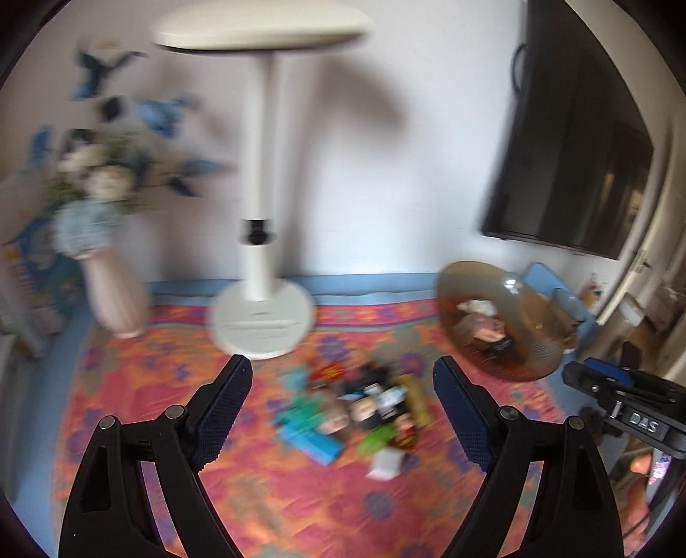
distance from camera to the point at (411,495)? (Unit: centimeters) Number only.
21.6
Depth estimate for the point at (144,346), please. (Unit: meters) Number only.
0.302
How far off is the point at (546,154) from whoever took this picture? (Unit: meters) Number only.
0.301
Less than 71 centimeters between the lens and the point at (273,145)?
Yes.
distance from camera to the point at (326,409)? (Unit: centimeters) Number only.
28.4
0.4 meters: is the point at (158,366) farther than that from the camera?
No.
